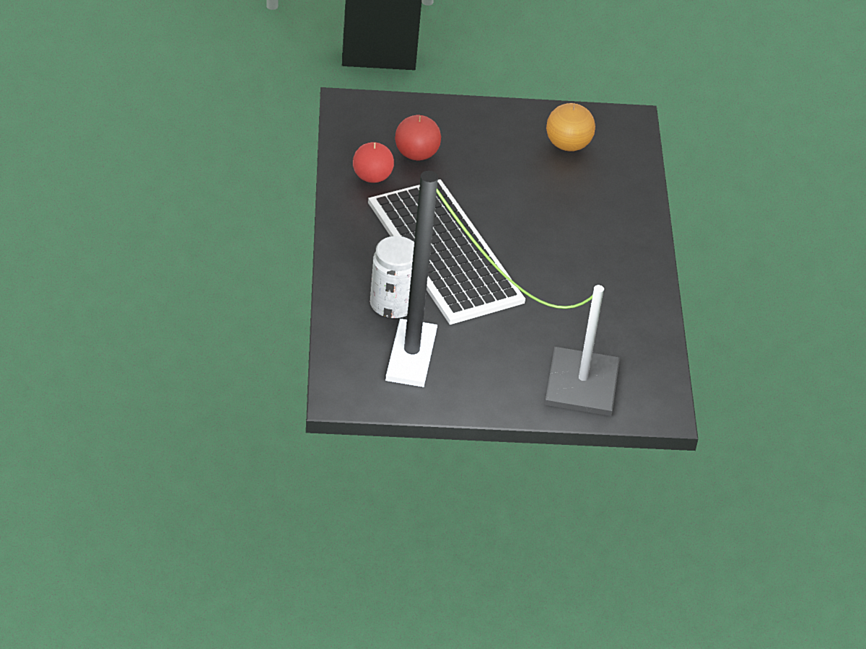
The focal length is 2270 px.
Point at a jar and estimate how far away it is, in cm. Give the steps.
Pixel: (392, 277)
Opposite edges: (387, 316), (395, 237)
Size in pixels = √((395 - 387)² + (316 - 237)²) = 79 px
Actual size ≈ 12.5 cm
Distance from the camera = focal length · actual size / size in pixels = 2270 · 12.5 / 79 = 359.2 cm
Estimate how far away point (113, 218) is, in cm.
488.8
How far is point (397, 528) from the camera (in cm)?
432.5
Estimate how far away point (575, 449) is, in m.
4.508
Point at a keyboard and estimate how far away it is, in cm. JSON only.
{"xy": [451, 256], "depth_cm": 356.5}
